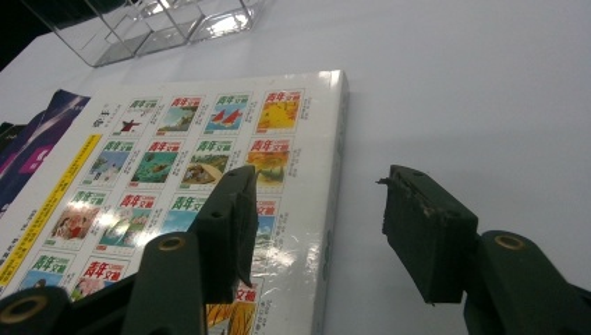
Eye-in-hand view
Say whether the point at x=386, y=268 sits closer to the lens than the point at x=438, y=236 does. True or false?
False.
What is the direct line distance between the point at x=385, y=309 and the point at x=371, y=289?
Approximately 0.3 in.
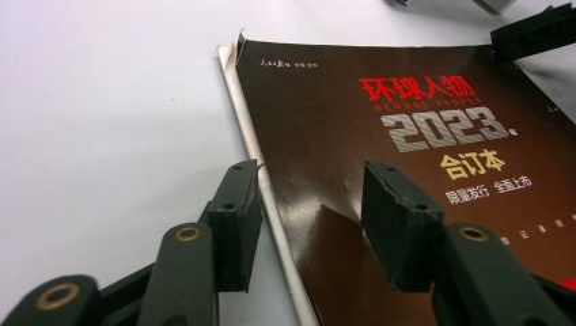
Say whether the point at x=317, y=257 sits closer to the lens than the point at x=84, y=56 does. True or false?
True.
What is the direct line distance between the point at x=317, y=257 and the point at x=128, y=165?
Approximately 3.1 in.
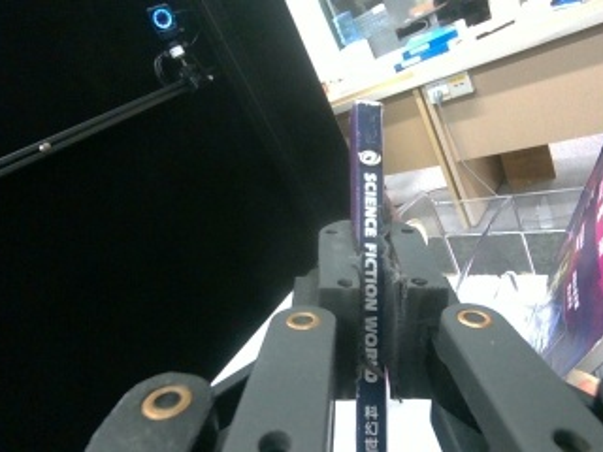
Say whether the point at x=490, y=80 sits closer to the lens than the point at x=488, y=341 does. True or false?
False.
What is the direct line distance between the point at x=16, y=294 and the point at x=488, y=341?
Approximately 51.3 in.
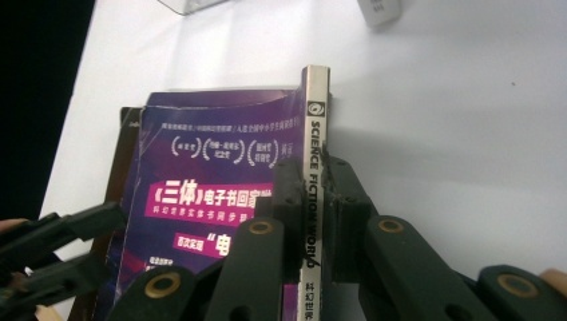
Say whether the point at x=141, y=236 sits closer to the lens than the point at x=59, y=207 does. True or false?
True.
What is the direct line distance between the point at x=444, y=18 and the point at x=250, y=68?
Approximately 4.9 in.
